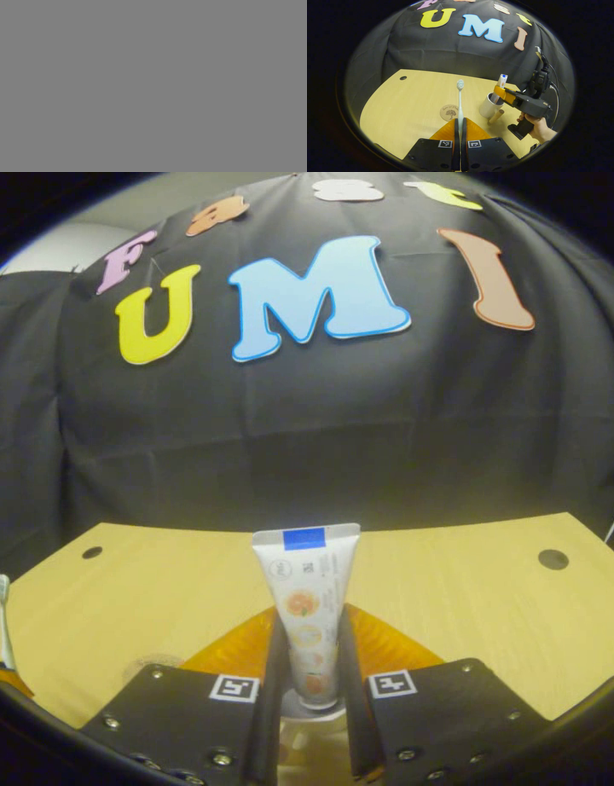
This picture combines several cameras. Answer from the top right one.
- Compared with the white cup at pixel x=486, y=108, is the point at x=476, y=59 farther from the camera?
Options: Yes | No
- Yes
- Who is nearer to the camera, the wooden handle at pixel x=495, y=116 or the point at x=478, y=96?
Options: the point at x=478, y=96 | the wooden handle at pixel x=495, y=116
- the wooden handle at pixel x=495, y=116
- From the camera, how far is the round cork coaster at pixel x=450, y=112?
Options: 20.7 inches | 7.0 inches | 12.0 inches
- 12.0 inches
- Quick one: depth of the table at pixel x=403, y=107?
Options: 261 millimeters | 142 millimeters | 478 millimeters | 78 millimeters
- 261 millimeters
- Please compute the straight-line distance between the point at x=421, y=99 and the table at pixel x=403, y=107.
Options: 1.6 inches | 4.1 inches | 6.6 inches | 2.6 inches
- 4.1 inches
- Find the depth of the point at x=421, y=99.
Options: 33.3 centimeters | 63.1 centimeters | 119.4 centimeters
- 33.3 centimeters
